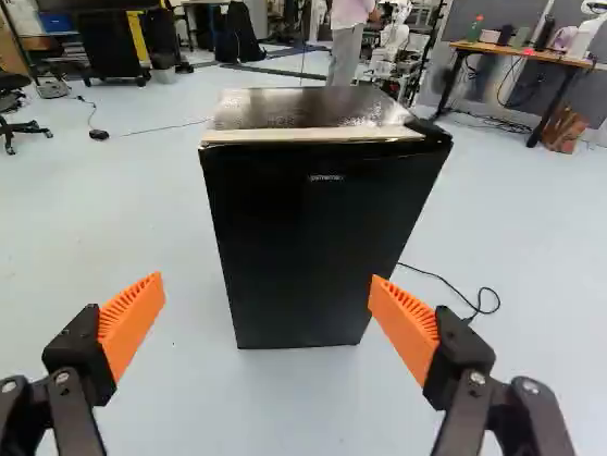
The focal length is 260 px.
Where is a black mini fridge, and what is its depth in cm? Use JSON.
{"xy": [318, 246], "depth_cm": 62.9}
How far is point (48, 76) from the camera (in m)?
4.03
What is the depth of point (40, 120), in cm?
296.0
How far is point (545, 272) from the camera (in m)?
1.26
